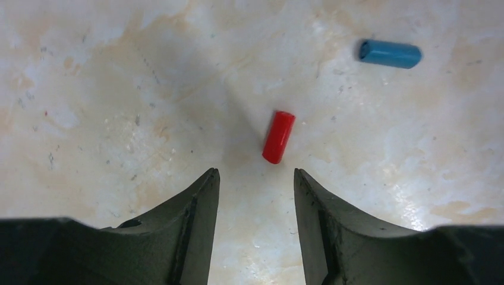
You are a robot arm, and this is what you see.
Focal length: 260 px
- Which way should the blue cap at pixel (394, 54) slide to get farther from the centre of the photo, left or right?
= right
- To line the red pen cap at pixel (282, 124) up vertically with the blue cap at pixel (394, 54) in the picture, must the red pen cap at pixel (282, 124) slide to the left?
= no
